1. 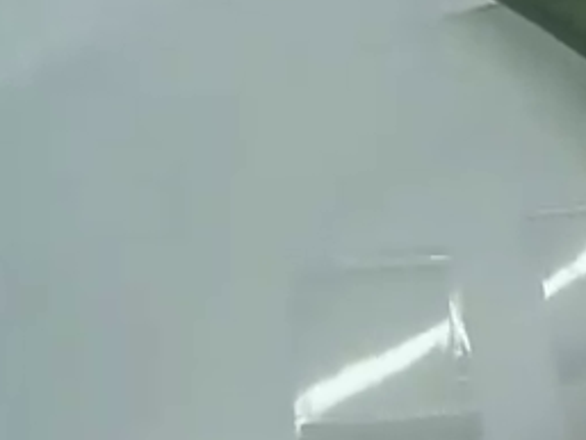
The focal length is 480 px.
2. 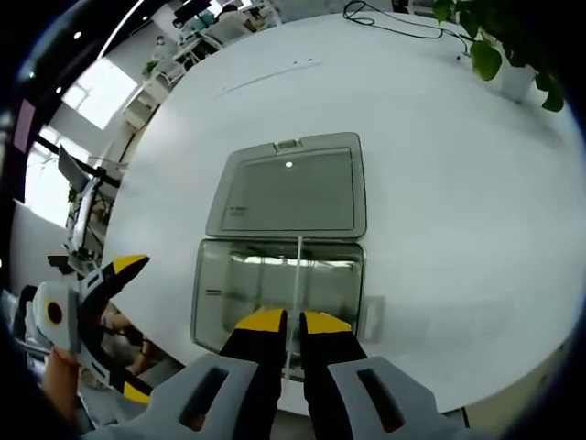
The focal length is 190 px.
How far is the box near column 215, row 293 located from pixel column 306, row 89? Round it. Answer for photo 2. 0.34 m
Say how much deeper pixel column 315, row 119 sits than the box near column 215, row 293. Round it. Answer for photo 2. 0.05 m
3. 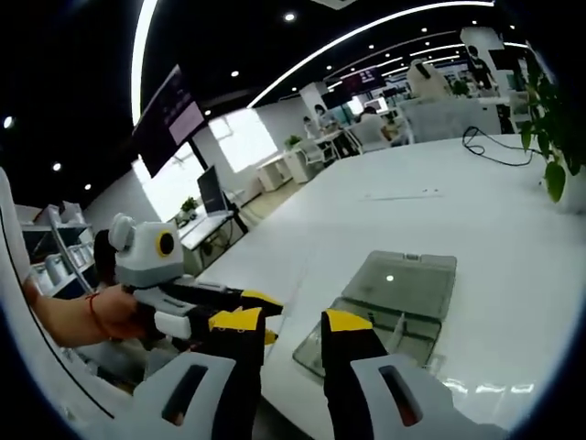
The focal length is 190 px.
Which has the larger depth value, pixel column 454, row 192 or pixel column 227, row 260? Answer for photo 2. pixel column 227, row 260
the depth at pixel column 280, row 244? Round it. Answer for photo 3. 0.61 m
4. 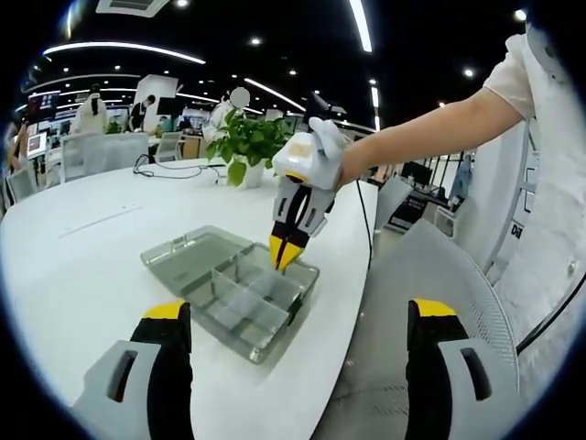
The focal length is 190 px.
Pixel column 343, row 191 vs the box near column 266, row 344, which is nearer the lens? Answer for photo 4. the box near column 266, row 344
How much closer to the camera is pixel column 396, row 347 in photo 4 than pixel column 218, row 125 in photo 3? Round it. 4.43 m
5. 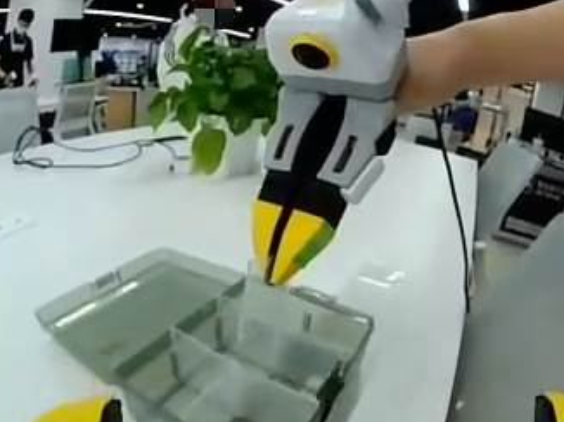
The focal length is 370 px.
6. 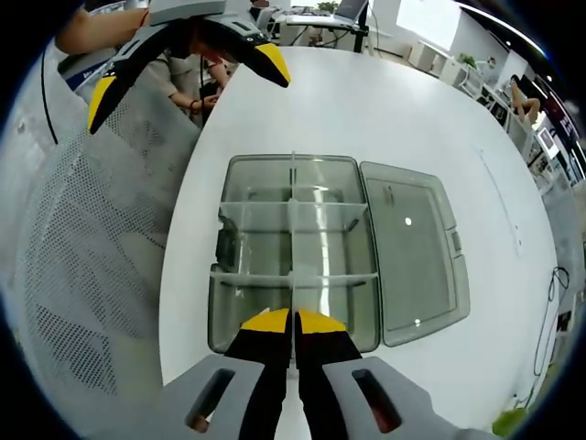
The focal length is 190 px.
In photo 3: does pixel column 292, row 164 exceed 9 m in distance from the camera no
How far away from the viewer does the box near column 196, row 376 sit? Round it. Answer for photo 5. 0.23 m
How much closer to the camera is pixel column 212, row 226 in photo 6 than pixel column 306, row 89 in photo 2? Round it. 0.09 m
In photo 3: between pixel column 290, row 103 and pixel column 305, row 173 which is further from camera pixel column 290, row 103
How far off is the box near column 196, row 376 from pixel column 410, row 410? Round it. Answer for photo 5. 0.16 m
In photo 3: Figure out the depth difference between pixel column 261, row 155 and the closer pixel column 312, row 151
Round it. 1.81 m
